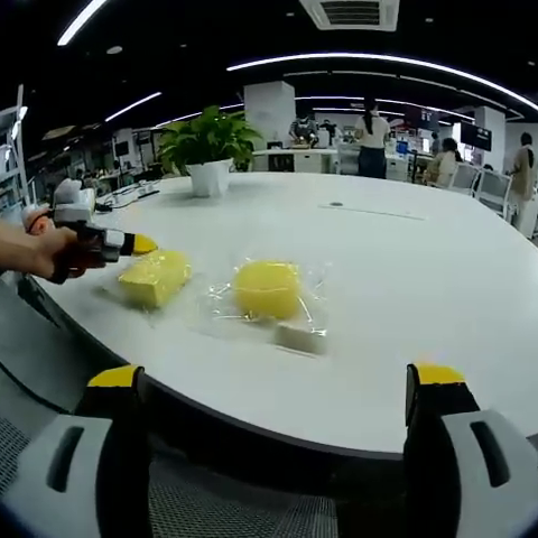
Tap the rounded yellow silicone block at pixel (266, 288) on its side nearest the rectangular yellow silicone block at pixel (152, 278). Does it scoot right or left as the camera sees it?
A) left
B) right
B)

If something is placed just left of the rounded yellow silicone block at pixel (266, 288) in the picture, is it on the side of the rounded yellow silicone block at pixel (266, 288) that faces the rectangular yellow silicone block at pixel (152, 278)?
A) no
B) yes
B)

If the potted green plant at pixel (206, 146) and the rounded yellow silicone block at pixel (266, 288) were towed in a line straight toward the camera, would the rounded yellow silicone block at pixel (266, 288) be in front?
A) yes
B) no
A)

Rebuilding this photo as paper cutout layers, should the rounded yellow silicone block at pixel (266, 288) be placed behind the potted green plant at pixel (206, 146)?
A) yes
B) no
B)

